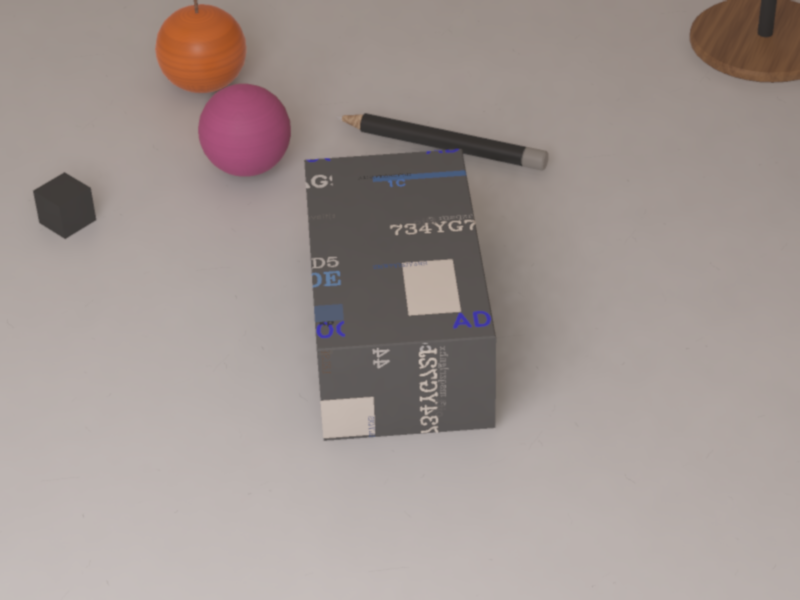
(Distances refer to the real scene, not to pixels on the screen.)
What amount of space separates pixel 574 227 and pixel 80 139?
0.33 meters

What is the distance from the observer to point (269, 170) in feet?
3.77

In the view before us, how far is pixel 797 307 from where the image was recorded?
40.65 inches

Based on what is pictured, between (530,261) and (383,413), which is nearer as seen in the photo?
(383,413)

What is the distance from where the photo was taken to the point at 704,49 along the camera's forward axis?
4.023ft

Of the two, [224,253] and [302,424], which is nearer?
[302,424]

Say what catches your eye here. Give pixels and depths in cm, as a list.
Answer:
- marker (448, 140): 115.0 cm
- block (64, 205): 108.6 cm

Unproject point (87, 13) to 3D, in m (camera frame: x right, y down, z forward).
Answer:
(-0.224, -0.205, 1.299)

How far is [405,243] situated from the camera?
3.222 ft

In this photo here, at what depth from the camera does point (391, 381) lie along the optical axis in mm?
936

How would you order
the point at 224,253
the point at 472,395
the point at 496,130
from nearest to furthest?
the point at 472,395, the point at 224,253, the point at 496,130

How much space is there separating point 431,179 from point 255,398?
0.524ft

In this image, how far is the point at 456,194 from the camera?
101.4 cm

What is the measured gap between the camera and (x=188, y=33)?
117.9cm

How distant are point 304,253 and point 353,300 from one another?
142 mm

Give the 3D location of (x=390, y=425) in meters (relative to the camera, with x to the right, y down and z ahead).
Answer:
(-0.005, 0.066, 0.956)

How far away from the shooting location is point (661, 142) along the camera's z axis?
1.16 metres

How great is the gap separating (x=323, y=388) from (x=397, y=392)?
0.127 ft
